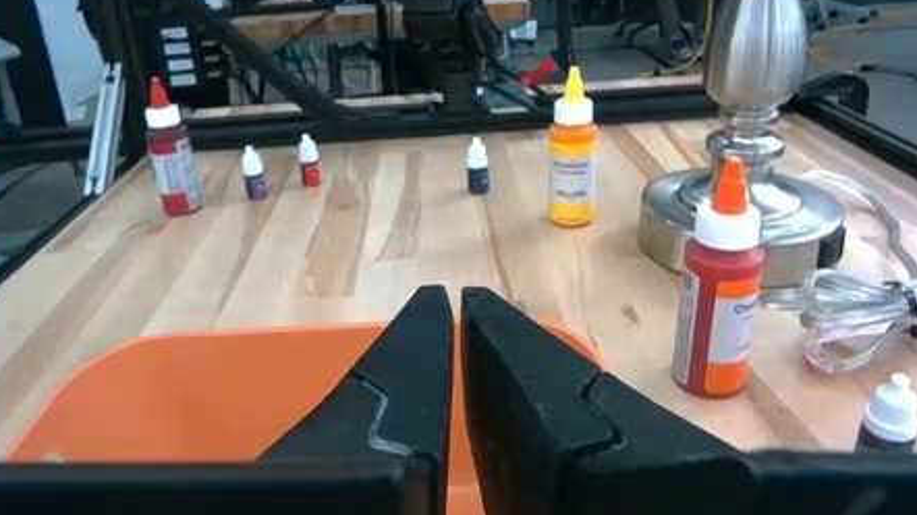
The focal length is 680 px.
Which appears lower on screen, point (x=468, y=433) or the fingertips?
Point (x=468, y=433).
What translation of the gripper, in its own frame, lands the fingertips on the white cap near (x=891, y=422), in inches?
Right: 7.3 inches, down: 4.7 inches, forward: 5.0 inches.
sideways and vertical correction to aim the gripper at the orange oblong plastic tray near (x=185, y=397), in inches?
Left: 4.0 inches, down: 4.6 inches.
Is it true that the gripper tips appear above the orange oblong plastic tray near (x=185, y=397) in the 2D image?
Yes.
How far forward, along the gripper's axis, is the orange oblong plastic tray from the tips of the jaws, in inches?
5.5 inches.
